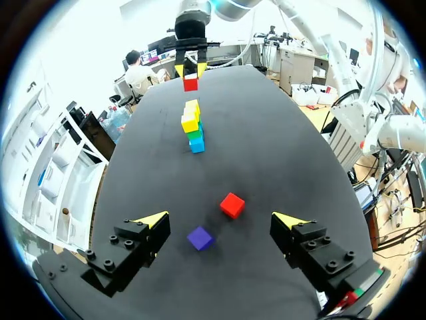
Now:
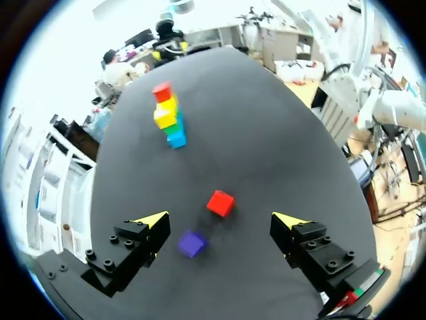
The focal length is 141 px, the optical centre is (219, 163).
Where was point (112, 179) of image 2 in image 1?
[127, 172]
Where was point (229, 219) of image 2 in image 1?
[238, 221]
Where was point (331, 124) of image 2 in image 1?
[339, 149]
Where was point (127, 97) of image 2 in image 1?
[149, 100]
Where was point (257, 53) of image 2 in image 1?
[275, 74]
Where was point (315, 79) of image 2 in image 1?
[327, 105]
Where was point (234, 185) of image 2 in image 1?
[245, 191]
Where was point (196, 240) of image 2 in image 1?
[206, 235]
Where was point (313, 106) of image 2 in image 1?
[324, 131]
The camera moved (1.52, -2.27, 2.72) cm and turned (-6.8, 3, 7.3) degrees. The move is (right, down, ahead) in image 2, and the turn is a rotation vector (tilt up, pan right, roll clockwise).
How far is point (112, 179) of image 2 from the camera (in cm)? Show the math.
In image 1: (127, 172)
Lens distortion: too large to triangulate
Depth ≈ 29.9 cm
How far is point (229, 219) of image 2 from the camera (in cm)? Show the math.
In image 1: (238, 221)
Lens distortion: small
With the camera's turn undone = (238, 221) rotated by (6.8, -3, -7.3) degrees = (236, 200)
Parallax in y = 200 - 219 = -19 px
Pixels from centre = 200 - 163 = 37 px
Depth = (focal length * move down - pixels from centre * move ahead) / parallax = (141 * (-2.27) - 37 * 2.72) / (-19) = (-320.07 - 100.64) / (-19) = -420.71 / (-19) = 22.1 cm
